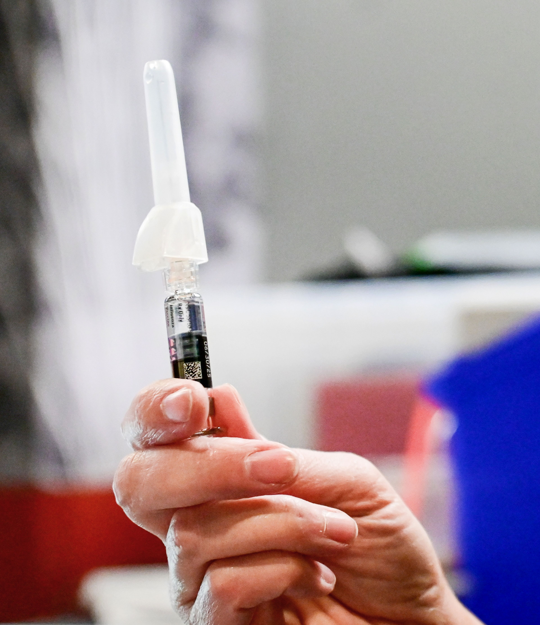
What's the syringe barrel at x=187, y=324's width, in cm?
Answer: 1.1cm
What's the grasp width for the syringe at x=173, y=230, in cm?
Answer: 1.8cm
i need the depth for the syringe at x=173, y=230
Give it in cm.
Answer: 25.7cm
